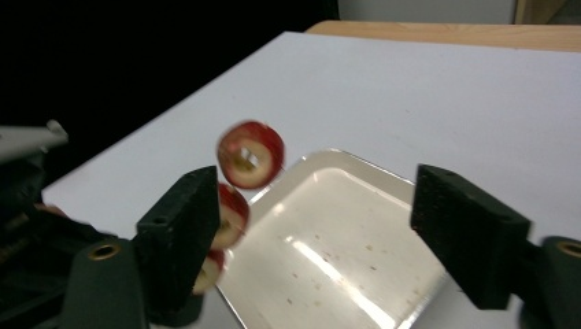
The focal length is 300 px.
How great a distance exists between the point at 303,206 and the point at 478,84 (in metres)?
0.217

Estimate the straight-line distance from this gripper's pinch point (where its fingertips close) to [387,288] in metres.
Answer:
0.115

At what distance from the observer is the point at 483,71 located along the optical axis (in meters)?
0.309

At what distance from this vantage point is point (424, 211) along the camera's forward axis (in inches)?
3.59

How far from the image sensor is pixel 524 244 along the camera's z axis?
0.064 metres

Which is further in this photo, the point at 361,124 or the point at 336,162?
the point at 361,124

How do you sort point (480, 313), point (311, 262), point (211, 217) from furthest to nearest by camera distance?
point (311, 262)
point (480, 313)
point (211, 217)

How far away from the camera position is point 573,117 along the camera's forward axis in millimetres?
233

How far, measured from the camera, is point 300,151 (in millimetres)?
316

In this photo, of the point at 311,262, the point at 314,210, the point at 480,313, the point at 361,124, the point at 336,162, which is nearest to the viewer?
the point at 480,313

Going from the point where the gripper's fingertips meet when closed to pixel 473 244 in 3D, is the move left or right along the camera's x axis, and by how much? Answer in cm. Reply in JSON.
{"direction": "right", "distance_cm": 3.5}

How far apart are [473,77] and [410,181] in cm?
16.9

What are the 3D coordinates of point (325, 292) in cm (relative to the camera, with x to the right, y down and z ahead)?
(2.3, 8.5, 19.7)

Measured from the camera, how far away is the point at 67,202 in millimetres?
405

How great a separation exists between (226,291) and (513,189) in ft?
0.704

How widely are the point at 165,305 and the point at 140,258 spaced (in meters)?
0.013

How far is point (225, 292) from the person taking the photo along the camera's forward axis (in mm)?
209

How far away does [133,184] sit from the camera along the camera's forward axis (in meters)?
0.381

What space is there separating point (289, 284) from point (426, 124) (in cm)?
19.3

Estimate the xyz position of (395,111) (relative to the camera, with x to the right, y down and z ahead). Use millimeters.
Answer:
(110, -55, 310)

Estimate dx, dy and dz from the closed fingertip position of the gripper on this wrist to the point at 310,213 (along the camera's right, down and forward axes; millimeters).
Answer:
(8, 34, 137)

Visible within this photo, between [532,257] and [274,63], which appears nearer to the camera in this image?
[532,257]

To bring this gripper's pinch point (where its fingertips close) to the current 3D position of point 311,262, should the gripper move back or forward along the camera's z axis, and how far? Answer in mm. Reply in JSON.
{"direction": "forward", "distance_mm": 103}

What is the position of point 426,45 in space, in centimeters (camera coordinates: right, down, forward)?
(17.7, -15.3, 38.3)

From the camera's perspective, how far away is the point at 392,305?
0.178 m

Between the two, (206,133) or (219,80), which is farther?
(219,80)

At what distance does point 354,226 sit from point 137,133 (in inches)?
16.48
